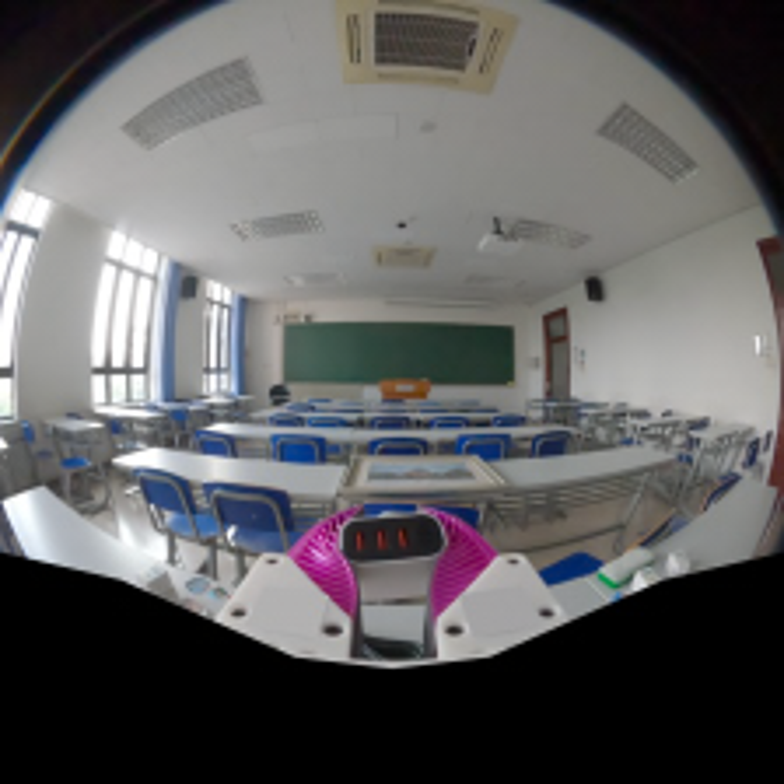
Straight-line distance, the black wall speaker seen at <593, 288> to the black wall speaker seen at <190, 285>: 7144 mm.
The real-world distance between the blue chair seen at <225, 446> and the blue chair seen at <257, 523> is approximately 950 mm.
